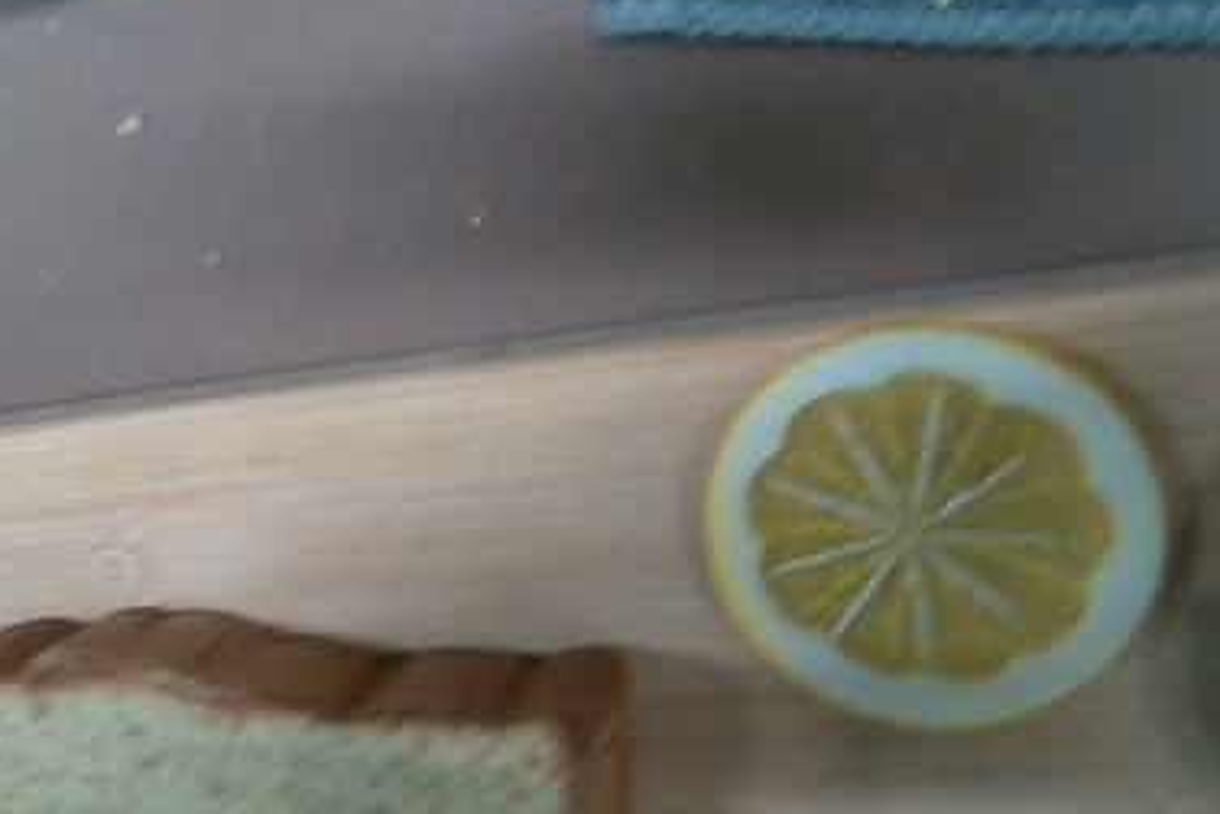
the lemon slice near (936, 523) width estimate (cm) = 5.9
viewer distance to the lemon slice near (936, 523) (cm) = 16.9
